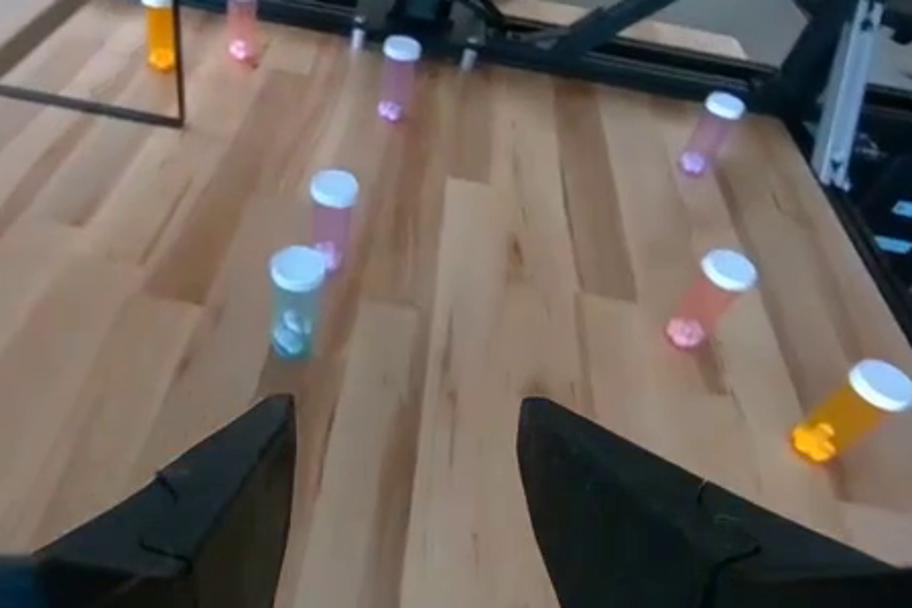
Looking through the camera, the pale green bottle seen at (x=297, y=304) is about 33.1 cm away.
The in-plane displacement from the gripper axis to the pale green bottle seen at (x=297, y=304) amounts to 4.2 cm left and 5.3 cm down.
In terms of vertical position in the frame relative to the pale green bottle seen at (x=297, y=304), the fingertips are further down.
